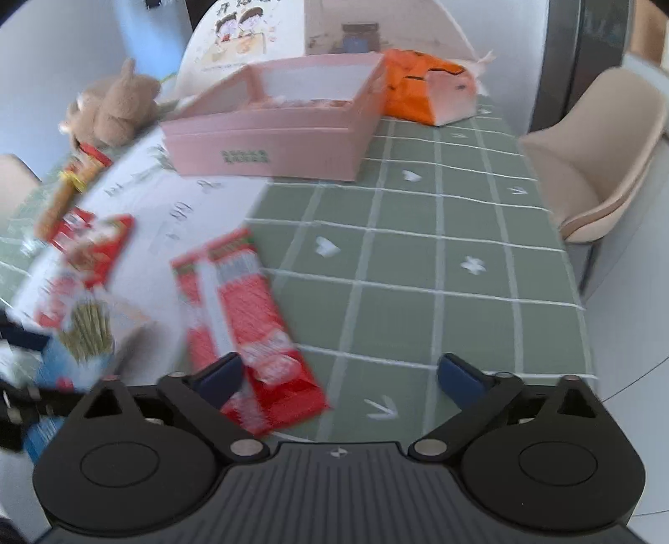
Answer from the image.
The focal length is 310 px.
The distance from the camera to the surface at [488, 144] comes out to 0.286 metres.
In the comparison between the surface at [369, 125] and the surface at [182, 266], the closer to the camera is the surface at [182, 266].
The range from the camera to the surface at [566, 385] is 0.071 metres.
